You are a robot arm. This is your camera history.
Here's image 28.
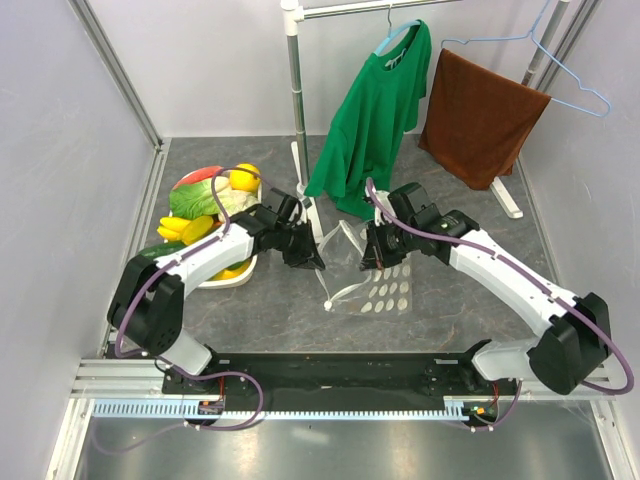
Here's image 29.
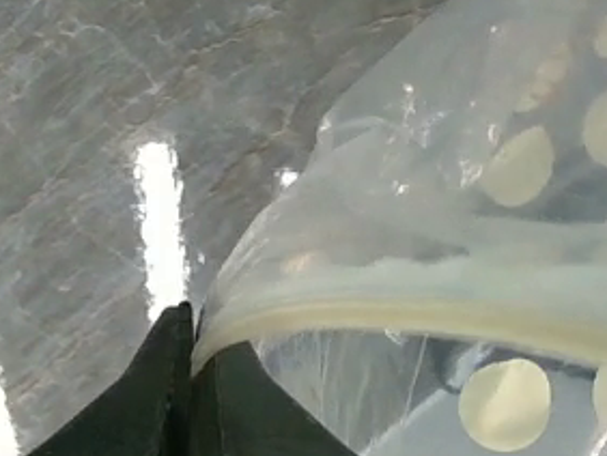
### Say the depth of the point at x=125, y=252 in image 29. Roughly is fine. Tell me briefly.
About 0.27 m.

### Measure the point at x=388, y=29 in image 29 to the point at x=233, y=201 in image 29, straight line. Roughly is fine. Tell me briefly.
Approximately 0.09 m.

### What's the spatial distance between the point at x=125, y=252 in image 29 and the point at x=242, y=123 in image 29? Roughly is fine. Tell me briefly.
That's roughly 0.06 m.

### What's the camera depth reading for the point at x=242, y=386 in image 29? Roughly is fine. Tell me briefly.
Looks like 0.10 m.

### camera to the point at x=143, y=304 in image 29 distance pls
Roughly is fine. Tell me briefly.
Estimated at 0.29 m.

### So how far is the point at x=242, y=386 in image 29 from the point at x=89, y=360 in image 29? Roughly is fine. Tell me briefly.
About 0.20 m apart.

